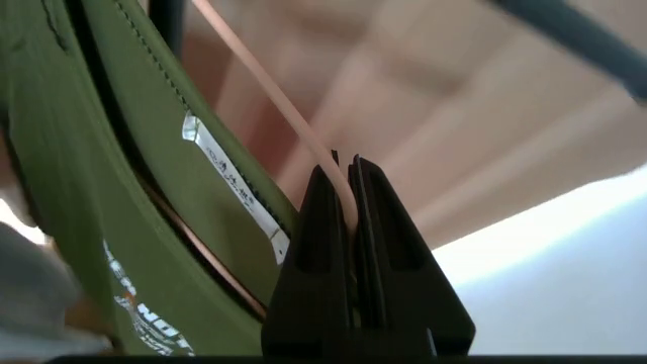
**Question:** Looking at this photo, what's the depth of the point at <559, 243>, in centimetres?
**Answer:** About 74.0 centimetres.

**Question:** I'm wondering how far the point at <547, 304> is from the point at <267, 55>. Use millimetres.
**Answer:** Around 801 millimetres.

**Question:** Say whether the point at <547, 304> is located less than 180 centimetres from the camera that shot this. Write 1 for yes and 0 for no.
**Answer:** 1

